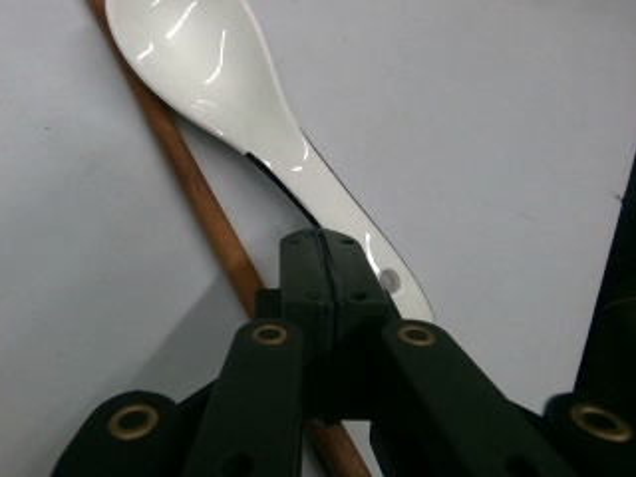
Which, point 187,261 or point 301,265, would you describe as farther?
point 187,261

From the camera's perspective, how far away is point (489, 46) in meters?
0.18

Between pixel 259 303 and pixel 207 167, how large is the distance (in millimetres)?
57

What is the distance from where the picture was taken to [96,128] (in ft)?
0.39

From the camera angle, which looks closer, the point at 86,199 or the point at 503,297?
the point at 86,199

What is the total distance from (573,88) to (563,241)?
2.95 inches

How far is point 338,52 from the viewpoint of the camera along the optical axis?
6.21 inches

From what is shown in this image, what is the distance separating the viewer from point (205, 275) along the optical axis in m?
0.11

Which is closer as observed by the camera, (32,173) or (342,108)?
(32,173)

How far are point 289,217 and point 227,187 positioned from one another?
0.02m

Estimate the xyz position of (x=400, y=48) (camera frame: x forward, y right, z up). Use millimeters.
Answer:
(167, 31, 72)

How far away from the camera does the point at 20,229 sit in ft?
0.34

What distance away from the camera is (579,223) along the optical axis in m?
0.16

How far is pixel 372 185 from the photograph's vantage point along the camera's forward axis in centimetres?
13.9

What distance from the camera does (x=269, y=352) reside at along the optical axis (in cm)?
6.5

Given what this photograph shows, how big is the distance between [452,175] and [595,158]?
0.214 ft

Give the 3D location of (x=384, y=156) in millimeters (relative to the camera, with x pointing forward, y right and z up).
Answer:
(145, 21, 27)
